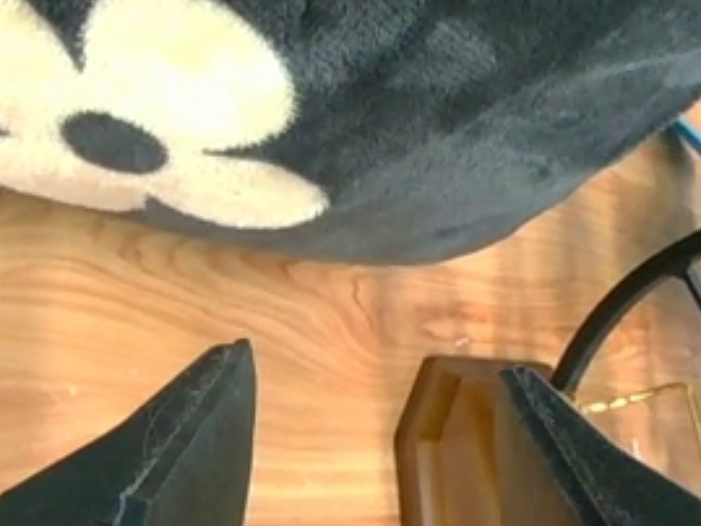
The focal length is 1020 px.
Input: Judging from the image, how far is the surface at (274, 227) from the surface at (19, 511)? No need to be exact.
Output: Approximately 209 mm
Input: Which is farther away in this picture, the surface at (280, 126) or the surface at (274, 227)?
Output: The surface at (274, 227)
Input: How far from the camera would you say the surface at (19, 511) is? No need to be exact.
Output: Approximately 86 mm
